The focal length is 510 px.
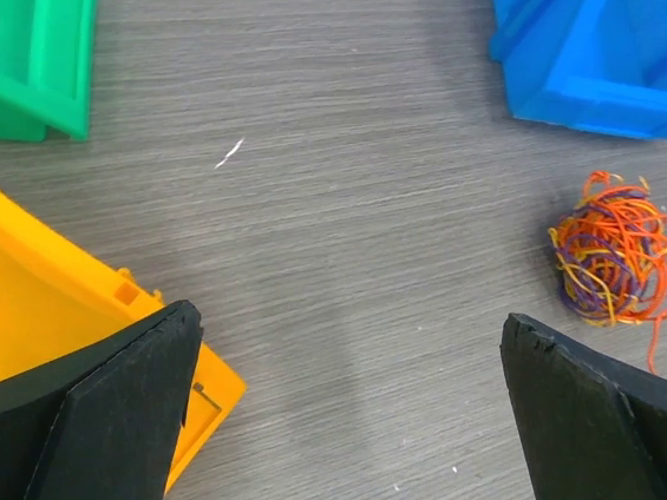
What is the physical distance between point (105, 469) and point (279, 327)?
178 millimetres

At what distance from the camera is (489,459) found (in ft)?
0.91

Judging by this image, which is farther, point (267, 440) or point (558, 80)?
point (558, 80)

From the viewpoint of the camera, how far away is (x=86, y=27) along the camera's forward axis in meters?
0.26

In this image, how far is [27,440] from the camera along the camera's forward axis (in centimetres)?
7.3

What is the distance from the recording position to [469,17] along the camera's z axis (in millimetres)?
372

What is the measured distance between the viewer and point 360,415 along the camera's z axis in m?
0.27

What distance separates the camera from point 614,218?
0.954 ft

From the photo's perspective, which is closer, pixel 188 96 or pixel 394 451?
pixel 394 451

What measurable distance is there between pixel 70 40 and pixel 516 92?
26.2 centimetres

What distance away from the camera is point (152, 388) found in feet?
0.38

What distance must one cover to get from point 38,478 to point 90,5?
10.33 inches

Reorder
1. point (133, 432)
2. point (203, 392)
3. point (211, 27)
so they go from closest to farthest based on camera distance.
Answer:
point (133, 432)
point (203, 392)
point (211, 27)

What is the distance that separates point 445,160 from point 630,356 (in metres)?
0.17

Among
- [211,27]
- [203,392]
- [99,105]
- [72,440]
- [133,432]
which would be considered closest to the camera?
[72,440]

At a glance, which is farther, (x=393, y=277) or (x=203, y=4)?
(x=203, y=4)

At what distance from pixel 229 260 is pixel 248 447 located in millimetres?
96

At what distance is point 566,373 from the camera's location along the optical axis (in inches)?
3.95

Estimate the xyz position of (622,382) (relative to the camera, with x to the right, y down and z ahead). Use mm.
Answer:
(51, 23, 86)

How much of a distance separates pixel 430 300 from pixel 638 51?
0.28 meters

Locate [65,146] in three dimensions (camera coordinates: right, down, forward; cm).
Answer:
(-14.0, -5.4, 27.5)

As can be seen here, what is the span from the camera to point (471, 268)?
310 mm

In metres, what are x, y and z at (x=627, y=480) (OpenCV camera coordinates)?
(0.047, 0.037, 0.077)
